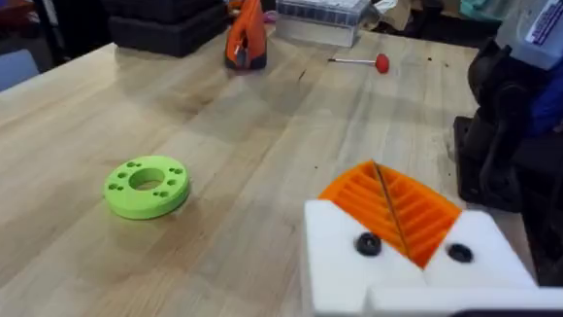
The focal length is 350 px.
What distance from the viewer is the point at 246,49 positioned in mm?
646

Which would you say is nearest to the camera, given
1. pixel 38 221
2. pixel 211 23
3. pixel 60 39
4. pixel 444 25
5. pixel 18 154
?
pixel 38 221

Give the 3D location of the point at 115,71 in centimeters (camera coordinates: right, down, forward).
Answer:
(-30.3, -15.8, 65.1)

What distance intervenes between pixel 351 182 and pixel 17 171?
436mm

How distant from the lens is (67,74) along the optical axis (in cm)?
63.4

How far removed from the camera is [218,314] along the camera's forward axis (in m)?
0.29

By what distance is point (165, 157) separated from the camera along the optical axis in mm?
425

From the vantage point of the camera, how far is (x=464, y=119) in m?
0.54

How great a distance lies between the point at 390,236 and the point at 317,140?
0.39 m

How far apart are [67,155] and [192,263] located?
0.24 m

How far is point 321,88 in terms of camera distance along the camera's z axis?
2.093 ft

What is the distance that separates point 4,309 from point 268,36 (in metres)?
0.72

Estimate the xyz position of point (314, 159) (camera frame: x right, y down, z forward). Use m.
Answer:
(0.044, 0.002, 0.467)

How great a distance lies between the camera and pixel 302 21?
0.81 metres

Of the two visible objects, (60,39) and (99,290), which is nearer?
(99,290)

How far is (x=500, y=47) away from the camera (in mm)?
374

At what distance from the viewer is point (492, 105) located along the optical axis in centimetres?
39.4

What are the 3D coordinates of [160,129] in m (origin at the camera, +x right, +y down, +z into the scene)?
(-0.172, -0.041, 0.507)

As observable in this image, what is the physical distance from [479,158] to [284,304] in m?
0.32

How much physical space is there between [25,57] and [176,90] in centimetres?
105.4

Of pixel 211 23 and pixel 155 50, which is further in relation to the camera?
pixel 211 23

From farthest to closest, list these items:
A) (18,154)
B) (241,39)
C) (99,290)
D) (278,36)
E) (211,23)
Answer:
(278,36) > (211,23) > (241,39) > (18,154) > (99,290)
